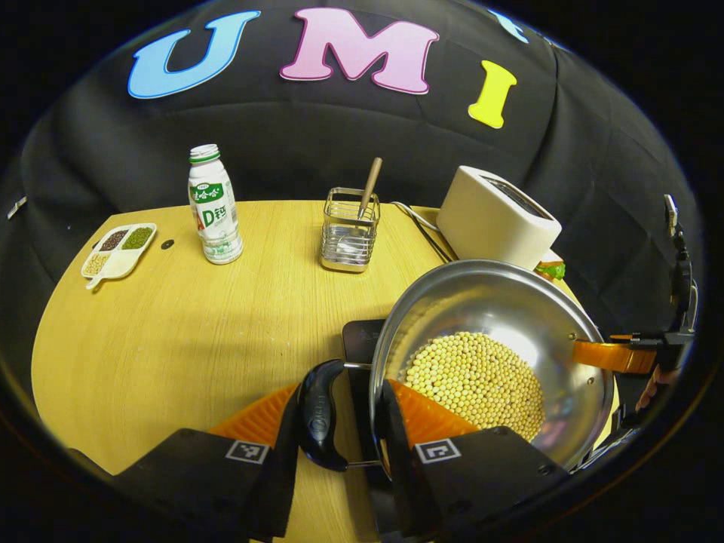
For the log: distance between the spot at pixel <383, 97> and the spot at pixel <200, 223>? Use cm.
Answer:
About 51.4 cm.
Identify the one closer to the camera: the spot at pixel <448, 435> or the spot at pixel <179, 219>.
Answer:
The spot at pixel <448, 435> is closer.
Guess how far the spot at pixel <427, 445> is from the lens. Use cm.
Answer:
About 6.6 cm.
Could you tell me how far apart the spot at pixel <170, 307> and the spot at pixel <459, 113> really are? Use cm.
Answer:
That's roughly 81.3 cm.
